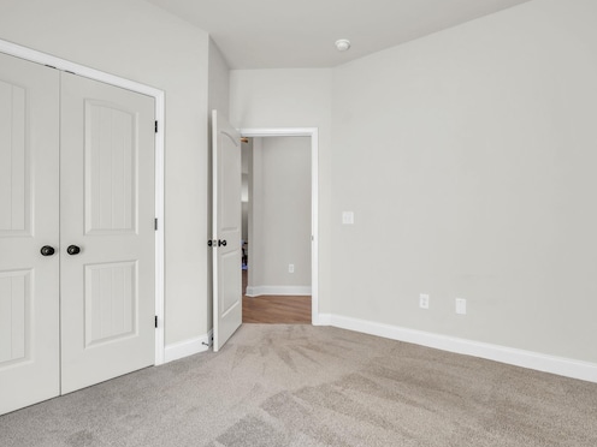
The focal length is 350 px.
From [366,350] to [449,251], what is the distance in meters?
1.11

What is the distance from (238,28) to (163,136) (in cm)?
114

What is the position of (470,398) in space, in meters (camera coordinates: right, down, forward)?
(1.07, 1.09, 2.12)

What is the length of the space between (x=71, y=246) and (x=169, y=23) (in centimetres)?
186

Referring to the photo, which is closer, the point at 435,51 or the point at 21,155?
the point at 21,155

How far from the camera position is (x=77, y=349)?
2.41 meters

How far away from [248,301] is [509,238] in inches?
138

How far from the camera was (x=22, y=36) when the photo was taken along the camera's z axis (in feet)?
7.11

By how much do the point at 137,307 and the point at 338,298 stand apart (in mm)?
1923

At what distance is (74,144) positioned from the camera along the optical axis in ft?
7.78

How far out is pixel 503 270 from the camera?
2646 mm

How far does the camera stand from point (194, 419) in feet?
6.52

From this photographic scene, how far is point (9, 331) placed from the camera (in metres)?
2.15

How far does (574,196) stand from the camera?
2.34 metres

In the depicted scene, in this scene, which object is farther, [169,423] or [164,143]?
[164,143]

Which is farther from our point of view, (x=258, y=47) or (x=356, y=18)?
(x=258, y=47)

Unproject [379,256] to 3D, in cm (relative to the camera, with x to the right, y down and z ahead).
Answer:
(81, 32, 340)

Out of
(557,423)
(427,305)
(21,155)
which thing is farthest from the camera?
(427,305)

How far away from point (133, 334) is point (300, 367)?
1.26m

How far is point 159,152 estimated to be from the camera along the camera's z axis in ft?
9.19

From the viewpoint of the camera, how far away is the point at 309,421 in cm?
192

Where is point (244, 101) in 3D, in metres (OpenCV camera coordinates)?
(-0.56, -1.32, 3.83)

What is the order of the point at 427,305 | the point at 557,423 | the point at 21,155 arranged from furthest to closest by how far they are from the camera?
1. the point at 427,305
2. the point at 21,155
3. the point at 557,423
